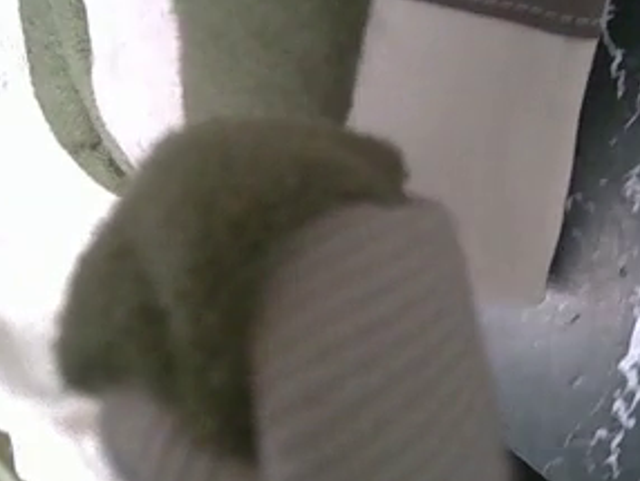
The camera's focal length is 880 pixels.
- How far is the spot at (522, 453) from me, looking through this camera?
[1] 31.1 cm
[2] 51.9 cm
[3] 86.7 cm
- 1
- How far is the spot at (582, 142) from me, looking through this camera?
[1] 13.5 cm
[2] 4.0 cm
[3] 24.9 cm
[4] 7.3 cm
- 3
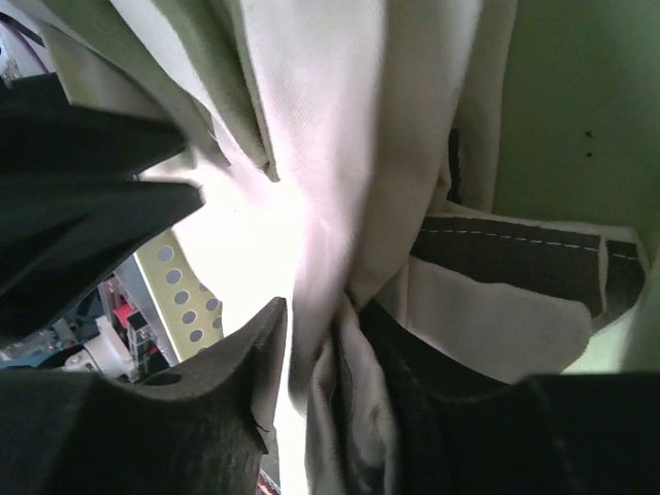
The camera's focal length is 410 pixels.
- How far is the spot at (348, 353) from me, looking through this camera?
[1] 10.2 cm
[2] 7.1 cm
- 1
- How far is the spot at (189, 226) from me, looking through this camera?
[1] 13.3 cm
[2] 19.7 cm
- 2
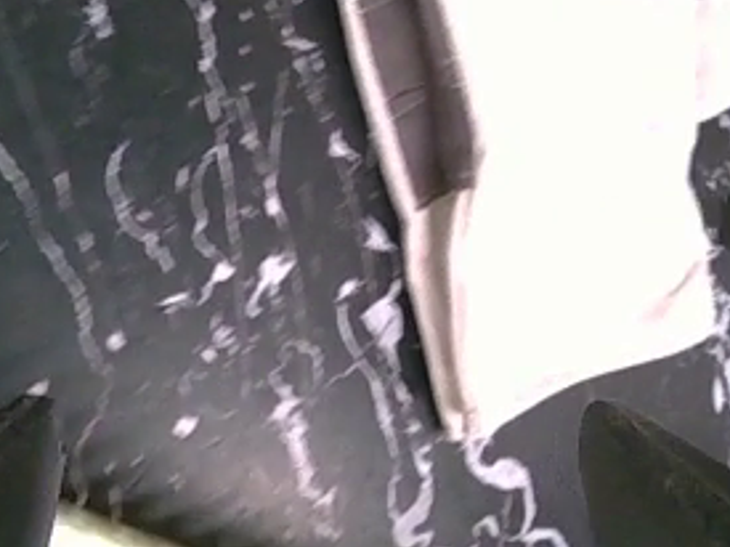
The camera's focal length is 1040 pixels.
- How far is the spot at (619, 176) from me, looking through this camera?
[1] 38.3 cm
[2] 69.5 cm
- 1
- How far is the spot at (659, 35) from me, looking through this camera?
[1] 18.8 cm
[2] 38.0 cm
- 2
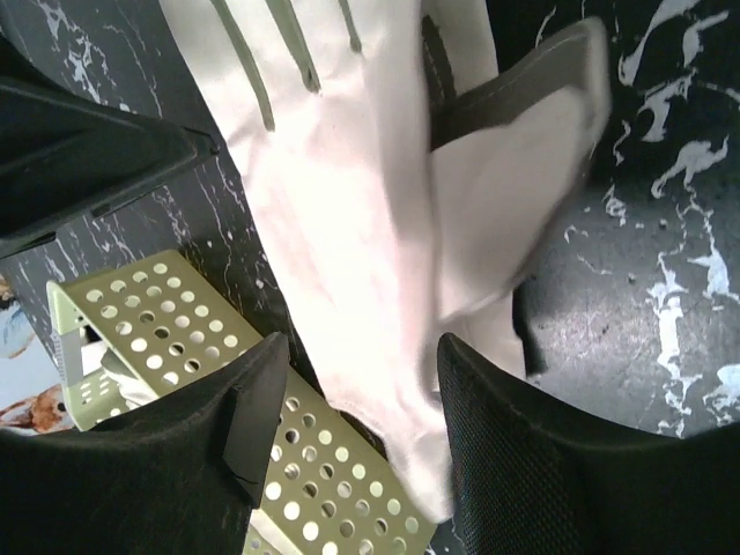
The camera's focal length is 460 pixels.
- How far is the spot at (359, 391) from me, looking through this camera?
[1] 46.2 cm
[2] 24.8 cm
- 2
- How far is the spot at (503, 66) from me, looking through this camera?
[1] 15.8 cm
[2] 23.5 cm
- 1
